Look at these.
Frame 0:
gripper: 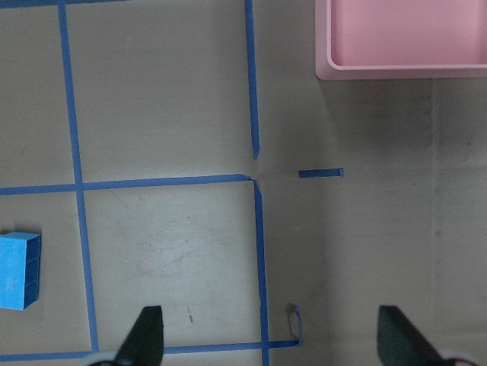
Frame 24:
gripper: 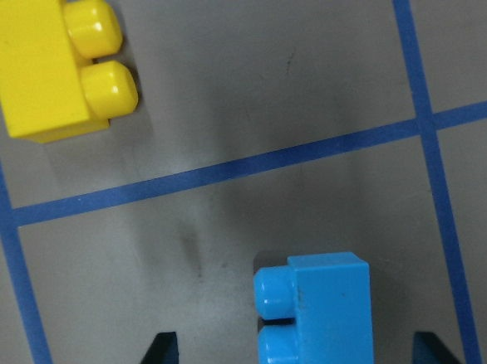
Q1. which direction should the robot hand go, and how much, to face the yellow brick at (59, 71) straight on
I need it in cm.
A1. 10.9 cm to the left / 11.4 cm up

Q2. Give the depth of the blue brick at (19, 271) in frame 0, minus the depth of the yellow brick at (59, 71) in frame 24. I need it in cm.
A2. 27.6 cm

